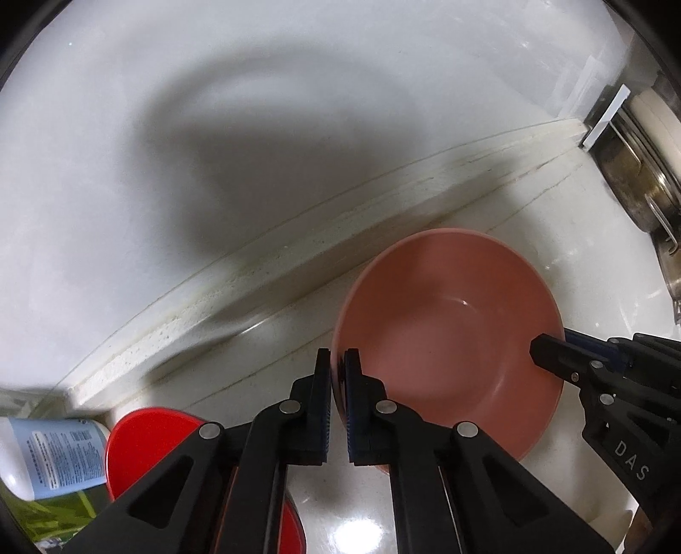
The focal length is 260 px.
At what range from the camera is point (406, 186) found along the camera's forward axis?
139mm

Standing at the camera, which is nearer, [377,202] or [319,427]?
[319,427]

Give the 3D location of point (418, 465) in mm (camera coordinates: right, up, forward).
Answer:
(20, -43, 52)

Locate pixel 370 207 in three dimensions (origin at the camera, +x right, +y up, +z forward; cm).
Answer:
(1.8, 4.6, 13.8)

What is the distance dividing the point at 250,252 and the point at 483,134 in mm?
168

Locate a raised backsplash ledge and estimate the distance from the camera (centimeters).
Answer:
(255, 272), 13.1 centimeters

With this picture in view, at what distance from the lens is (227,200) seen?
9.2 cm

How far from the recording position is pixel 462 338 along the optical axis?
0.138 meters

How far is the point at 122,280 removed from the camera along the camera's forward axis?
3.46 inches

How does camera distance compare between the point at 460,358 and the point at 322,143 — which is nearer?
the point at 322,143

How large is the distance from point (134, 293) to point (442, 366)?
0.549 feet

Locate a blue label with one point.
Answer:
(46, 456)

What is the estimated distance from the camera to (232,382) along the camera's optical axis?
0.150 m

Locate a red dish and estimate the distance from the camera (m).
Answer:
[144, 443], 0.095 m

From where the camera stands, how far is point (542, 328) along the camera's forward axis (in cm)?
10.7

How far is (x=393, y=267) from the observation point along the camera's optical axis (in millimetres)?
120

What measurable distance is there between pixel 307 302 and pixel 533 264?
0.183 meters

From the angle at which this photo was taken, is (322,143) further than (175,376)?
No

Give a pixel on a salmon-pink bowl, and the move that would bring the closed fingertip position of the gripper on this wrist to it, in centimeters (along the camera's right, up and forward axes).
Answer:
[450,333], offset (6.5, 1.1, 0.8)

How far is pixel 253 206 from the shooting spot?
10.2cm

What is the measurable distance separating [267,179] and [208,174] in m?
0.025
